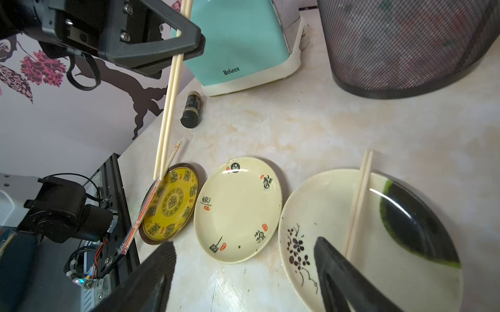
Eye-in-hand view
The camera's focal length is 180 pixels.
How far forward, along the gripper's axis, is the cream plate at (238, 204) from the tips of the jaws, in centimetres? approximately 15.4 centimetres
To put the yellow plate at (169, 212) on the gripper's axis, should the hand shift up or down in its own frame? down
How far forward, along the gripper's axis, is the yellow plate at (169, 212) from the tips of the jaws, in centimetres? approximately 19.3 centimetres
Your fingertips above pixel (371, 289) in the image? yes
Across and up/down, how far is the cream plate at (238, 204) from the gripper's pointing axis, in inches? left 0.4 inches / down 4.4 inches
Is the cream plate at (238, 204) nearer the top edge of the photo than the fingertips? yes
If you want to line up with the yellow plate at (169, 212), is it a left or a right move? left
